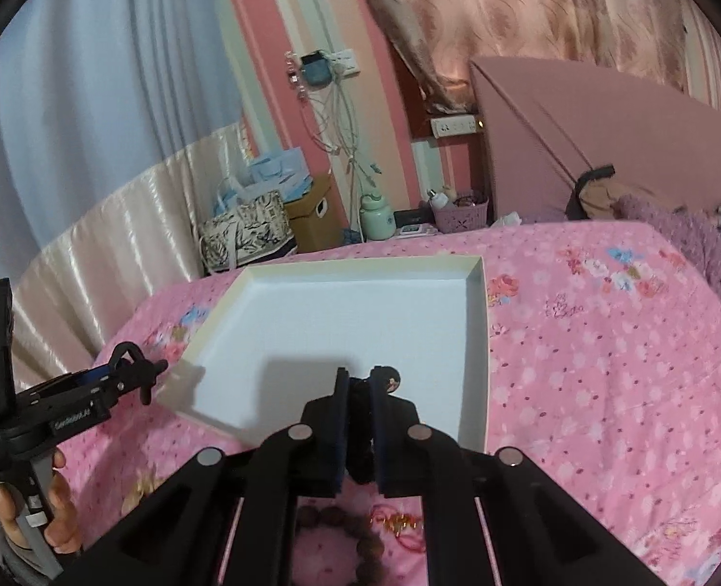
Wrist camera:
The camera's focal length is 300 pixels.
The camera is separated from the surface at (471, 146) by 87 cm.
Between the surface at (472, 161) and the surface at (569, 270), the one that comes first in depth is the surface at (569, 270).
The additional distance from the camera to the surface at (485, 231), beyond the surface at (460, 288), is 7 cm.
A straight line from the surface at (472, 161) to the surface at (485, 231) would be 67 cm long.
